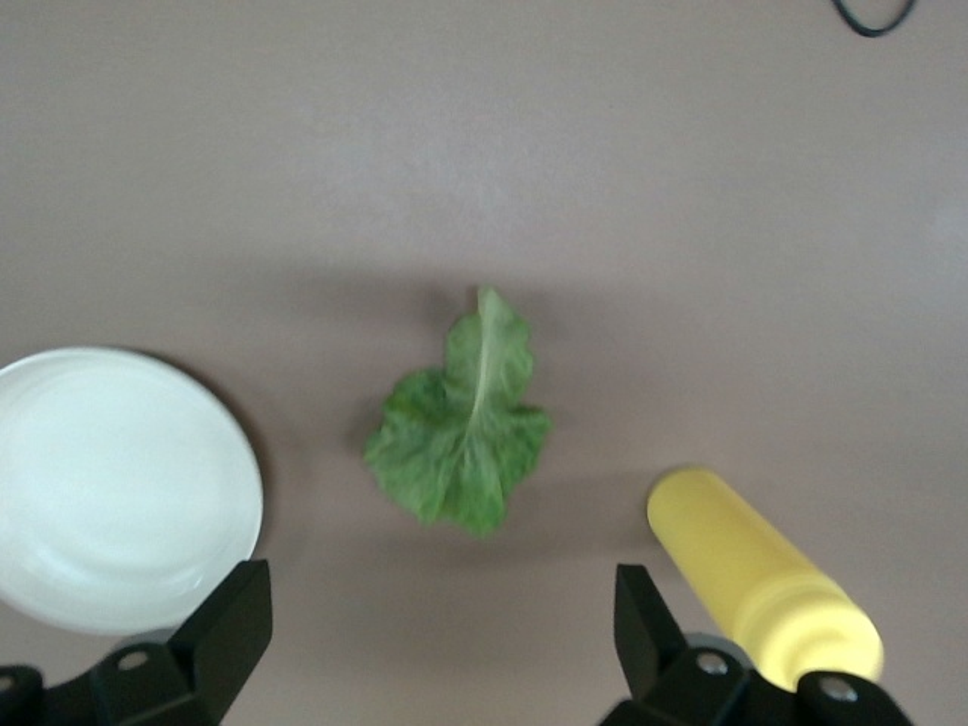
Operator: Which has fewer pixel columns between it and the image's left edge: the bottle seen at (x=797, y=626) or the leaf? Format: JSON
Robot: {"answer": "the leaf"}
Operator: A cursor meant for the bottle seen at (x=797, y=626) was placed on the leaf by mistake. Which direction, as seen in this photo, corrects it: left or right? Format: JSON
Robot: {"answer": "right"}
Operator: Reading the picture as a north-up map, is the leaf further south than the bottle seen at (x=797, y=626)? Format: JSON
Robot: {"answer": "no"}
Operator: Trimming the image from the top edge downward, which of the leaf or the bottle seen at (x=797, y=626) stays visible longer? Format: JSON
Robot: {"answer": "the bottle"}
